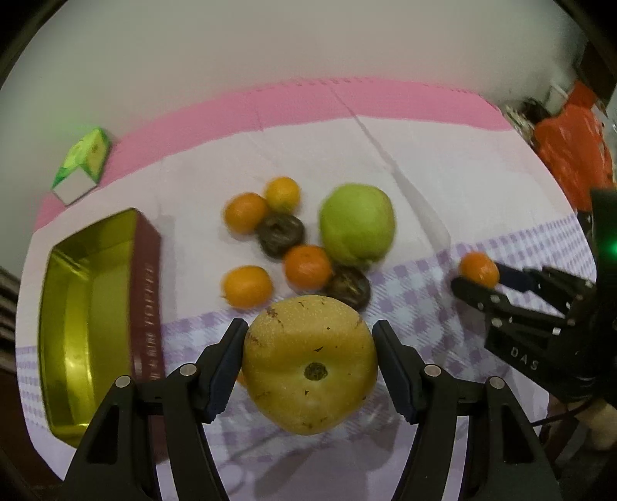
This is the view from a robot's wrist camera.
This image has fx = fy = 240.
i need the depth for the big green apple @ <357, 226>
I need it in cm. about 17 cm
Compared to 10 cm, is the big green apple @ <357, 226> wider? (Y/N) N
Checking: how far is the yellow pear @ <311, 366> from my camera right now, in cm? about 9 cm
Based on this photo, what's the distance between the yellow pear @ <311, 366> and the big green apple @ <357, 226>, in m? about 0.11 m
